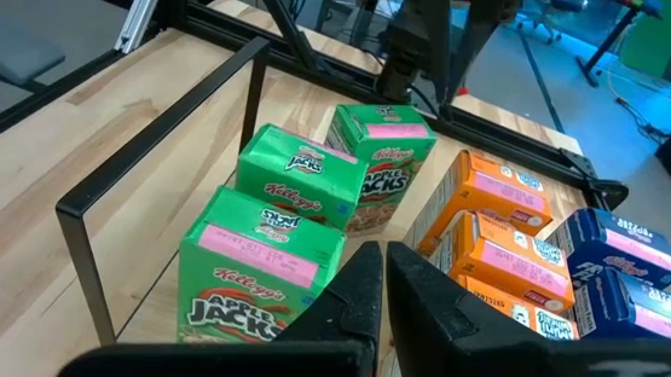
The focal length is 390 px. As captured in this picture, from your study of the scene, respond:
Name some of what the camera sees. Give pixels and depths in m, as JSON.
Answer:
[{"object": "boxes", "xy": [383, 180], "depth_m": 0.323}]

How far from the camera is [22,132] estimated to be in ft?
1.31

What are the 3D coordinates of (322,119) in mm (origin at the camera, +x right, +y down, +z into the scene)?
(-18, -100, 573)

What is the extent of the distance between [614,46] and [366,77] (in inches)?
172.24

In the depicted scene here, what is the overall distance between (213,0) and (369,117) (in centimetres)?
59.8

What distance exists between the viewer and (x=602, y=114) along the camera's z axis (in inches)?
138.53

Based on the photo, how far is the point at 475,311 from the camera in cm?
6.6

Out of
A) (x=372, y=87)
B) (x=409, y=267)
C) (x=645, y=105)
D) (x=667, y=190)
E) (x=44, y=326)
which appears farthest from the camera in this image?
(x=645, y=105)

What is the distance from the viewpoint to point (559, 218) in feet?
1.87

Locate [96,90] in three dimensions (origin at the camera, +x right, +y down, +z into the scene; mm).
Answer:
(-282, -116, 475)

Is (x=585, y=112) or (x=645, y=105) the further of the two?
(x=645, y=105)

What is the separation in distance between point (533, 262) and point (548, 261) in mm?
13

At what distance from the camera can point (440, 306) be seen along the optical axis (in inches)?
2.67

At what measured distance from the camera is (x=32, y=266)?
0.31 m

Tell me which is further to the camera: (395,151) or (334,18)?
(334,18)

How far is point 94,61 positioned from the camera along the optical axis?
0.51m

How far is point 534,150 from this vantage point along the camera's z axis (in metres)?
0.68

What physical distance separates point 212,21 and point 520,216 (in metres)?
0.58
